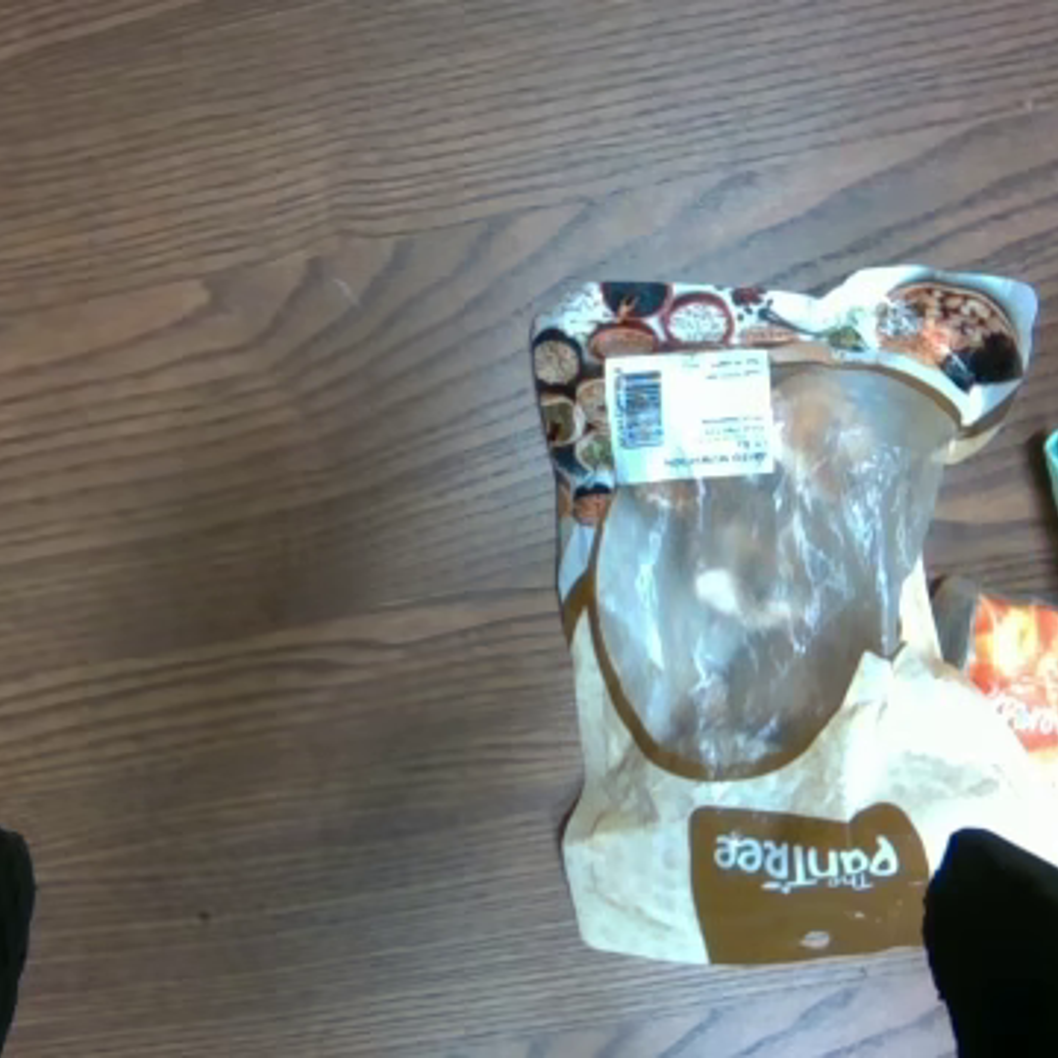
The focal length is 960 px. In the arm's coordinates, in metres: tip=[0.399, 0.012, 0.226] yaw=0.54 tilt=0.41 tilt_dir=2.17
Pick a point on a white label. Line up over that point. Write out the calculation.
White label: at (689, 398)
Spot straight below the gripper: (483, 597)
Gap right in the picture ≈ 0.062 m
Gap up in the picture ≈ 0.064 m
Picture right, in the arm's axes = (cos(yaw), sin(yaw)) = (cos(0.54), sin(0.54)) = (0.858, 0.514)
Picture up, in the arm's axes = (-sin(yaw), cos(yaw)) = (-0.514, 0.858)
Move = gap right × picture right + gap up × picture up = 0.062 × (0.858, 0.514) + 0.064 × (-0.514, 0.858) = (0.020, 0.087) m
Goal = tip + move = (0.399, 0.012) + (0.020, 0.087) = (0.419, 0.099) m
Distance to move = √(0.020² + 0.087²) = 0.089 m
Lined up to begin with (within 0.02 m)? 0.089 ≥ 0.02, so no
